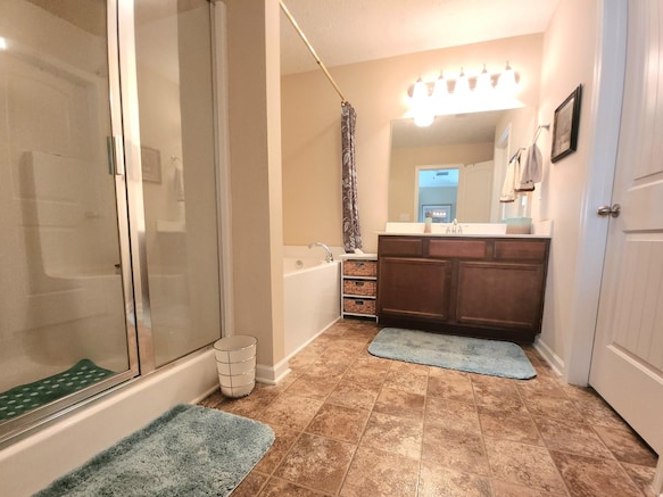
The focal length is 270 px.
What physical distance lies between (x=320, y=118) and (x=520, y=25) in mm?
1792

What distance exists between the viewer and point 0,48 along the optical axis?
4.16 feet

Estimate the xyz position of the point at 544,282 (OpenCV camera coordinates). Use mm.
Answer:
(1478, 237, 1799)

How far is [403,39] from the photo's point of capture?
7.37 ft

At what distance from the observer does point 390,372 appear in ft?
5.01

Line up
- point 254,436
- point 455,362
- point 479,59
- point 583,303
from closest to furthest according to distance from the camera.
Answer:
point 254,436, point 583,303, point 455,362, point 479,59

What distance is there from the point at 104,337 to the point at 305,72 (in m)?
2.83

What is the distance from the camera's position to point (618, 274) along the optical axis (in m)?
1.18

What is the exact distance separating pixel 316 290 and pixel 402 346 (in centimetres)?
74

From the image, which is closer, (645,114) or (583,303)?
(645,114)

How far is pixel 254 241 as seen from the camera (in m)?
1.40

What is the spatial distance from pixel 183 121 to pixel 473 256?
2016 millimetres

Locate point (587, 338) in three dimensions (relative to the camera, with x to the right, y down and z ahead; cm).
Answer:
(131, 46, 132)

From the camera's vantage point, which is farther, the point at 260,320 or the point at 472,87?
the point at 472,87

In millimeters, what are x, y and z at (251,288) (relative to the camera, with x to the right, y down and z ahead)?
(-418, 211, 1435)

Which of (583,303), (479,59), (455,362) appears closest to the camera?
(583,303)

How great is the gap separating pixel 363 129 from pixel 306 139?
61cm

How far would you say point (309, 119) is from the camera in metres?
2.81

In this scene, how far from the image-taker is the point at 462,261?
1979 mm

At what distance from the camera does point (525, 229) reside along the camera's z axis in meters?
2.06

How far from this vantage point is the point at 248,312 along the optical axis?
1.46m

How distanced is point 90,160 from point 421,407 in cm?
190

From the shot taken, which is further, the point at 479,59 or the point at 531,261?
the point at 479,59
